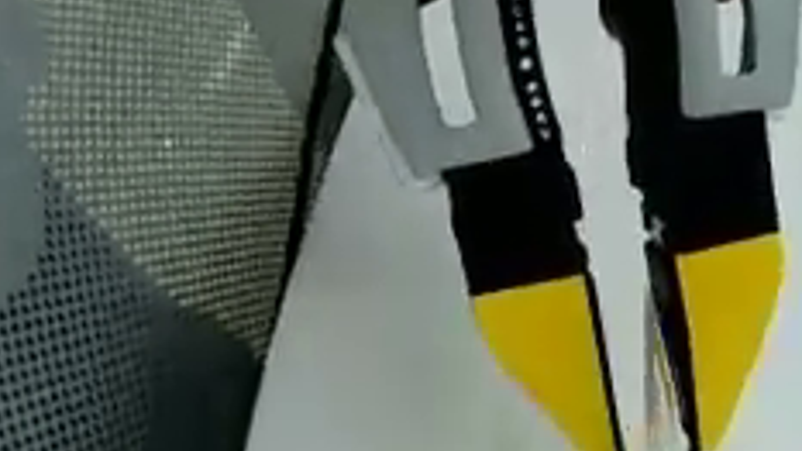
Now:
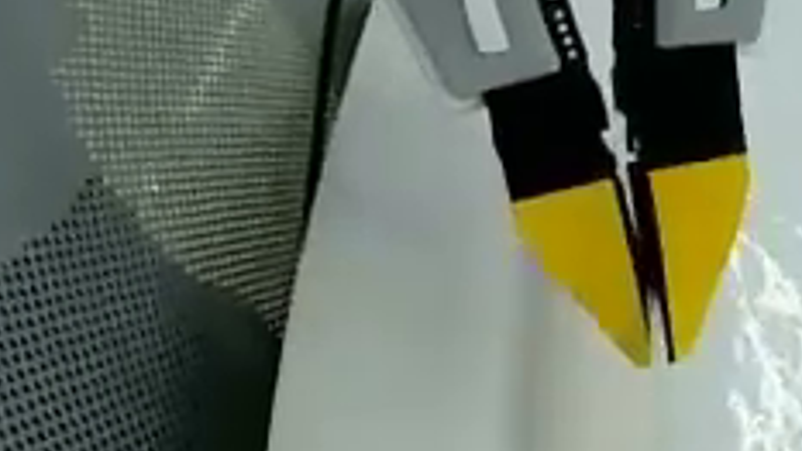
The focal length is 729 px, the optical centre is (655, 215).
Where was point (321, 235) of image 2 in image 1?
[296, 323]
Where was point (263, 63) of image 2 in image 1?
[252, 105]
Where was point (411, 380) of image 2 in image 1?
out of view
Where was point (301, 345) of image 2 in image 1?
out of view
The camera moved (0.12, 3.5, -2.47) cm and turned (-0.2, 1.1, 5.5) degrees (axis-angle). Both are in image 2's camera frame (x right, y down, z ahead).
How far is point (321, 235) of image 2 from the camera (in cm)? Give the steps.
In image 1: (296, 323)
Lens distortion: too large to triangulate
Estimated depth: about 21.9 cm
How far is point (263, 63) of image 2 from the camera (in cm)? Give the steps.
In image 1: (252, 105)
Lens distortion: too large to triangulate
Estimated depth: about 26.4 cm
